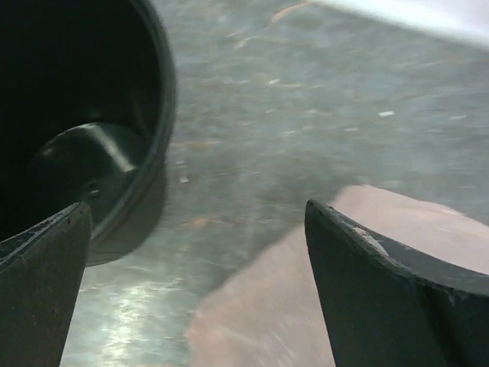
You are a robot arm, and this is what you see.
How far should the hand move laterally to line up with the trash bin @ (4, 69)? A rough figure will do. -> 18 centimetres left
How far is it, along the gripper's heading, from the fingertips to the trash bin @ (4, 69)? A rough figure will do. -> 20 centimetres
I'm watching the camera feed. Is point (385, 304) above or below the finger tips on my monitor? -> below
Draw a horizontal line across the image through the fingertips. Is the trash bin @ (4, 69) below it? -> no
